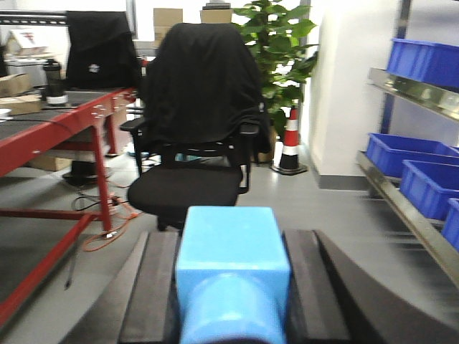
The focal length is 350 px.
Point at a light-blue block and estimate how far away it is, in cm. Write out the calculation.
Position in the image: (231, 240)
Opposite edges: (175, 275), (290, 275)
Size in pixels = 290 - 175 = 115 px
Physical size ≈ 2.9 cm
Depth = focal length × physical size / size in pixels = 350 × 2.9 / 115 = 8.8 cm
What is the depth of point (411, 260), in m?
1.809
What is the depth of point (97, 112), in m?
1.802
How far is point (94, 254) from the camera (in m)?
1.861
